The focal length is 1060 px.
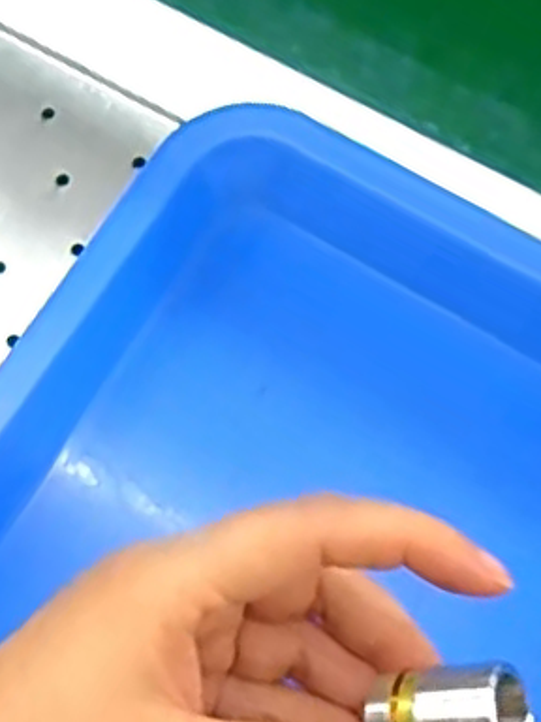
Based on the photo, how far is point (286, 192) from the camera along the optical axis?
0.357 m

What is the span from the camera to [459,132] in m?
0.392

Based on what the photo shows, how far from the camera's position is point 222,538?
227mm

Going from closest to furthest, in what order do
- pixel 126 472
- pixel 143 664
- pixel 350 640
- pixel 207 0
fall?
pixel 143 664, pixel 350 640, pixel 126 472, pixel 207 0

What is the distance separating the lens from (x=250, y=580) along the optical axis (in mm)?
225

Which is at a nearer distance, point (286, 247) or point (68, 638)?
point (68, 638)

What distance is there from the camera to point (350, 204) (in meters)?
0.361

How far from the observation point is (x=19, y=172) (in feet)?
1.235

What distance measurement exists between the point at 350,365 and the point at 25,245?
12.2 cm

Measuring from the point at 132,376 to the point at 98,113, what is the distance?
10.2cm

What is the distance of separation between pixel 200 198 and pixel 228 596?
163 mm

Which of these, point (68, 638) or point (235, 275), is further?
point (235, 275)

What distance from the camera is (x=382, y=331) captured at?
36.7 centimetres

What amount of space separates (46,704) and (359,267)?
0.649ft

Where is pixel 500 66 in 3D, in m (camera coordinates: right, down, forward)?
(0.086, -0.110, 0.408)

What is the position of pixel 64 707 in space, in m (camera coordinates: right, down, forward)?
(-0.042, 0.071, 0.213)

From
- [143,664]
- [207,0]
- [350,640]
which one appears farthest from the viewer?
[207,0]

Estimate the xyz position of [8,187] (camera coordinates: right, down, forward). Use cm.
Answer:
(-9.4, -6.2, 37.5)

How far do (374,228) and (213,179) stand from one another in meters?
0.058

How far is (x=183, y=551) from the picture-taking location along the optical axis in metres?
0.225

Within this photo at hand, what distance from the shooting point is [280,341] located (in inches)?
14.30

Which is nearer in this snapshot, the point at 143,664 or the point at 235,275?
the point at 143,664

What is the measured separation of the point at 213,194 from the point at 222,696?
16.6cm
